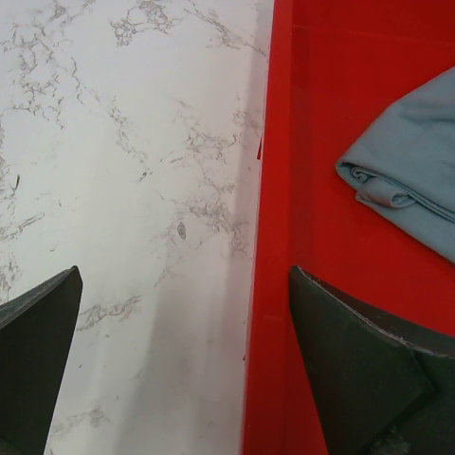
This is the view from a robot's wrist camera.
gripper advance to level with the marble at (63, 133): 17.0 cm
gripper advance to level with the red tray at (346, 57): 27.3 cm
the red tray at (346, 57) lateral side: right
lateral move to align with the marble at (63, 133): 9.6 cm to the left
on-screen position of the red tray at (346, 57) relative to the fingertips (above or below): above
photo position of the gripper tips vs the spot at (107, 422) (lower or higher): higher
